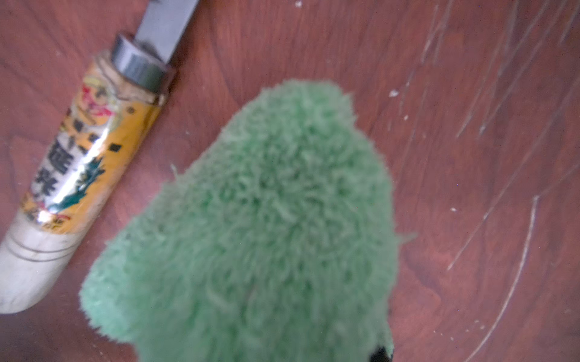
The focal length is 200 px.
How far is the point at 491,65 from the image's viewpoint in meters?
0.07

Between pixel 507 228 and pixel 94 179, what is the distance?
0.17 meters

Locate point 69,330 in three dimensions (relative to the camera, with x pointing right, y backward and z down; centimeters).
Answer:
(-13.9, -13.4, 9.5)

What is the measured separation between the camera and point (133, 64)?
0.06 meters

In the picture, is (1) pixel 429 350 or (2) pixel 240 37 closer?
(2) pixel 240 37

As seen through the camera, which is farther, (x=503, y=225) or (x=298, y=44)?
(x=503, y=225)

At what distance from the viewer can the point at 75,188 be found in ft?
0.24

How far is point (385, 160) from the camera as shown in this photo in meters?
0.08

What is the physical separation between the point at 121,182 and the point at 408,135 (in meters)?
0.12

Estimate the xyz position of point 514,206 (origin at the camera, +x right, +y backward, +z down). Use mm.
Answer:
(102, -88, 12)

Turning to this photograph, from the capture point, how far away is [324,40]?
0.222ft

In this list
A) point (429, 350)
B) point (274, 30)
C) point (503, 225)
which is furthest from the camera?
point (429, 350)

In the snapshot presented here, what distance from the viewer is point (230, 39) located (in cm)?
6.9

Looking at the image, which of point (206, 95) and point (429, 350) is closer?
point (206, 95)

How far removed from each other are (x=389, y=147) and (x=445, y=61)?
0.03 metres

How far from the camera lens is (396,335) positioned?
12.2 centimetres

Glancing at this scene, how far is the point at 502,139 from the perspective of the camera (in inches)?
3.07

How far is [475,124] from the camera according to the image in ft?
0.25

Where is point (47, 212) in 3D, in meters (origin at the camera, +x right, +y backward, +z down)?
(-0.085, -0.074, 0.012)

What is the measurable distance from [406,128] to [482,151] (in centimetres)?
3.2

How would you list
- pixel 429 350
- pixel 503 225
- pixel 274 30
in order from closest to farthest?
pixel 274 30 < pixel 503 225 < pixel 429 350

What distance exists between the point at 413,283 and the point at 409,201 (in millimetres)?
48
